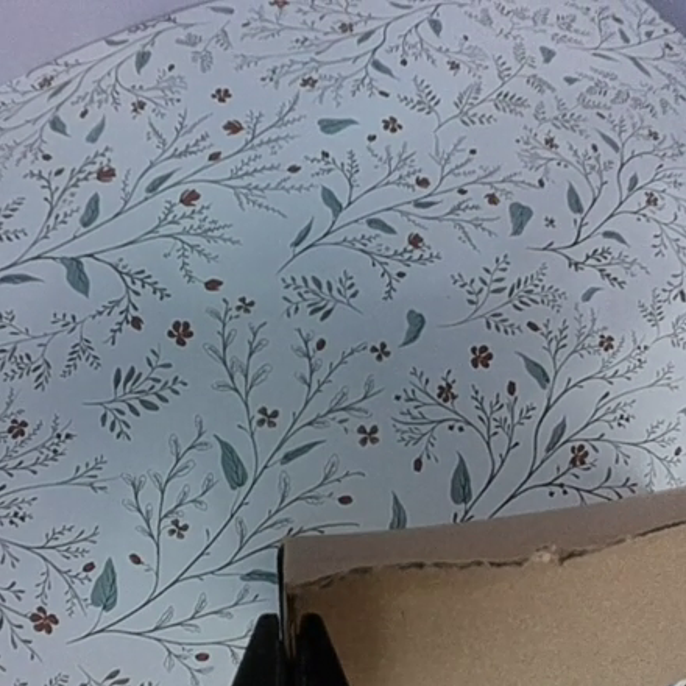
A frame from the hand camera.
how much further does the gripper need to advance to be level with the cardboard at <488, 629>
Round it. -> about 2 cm
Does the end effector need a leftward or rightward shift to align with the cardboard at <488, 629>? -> right
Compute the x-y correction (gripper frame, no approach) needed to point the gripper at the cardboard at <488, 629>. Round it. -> 5 cm right / 3 cm down
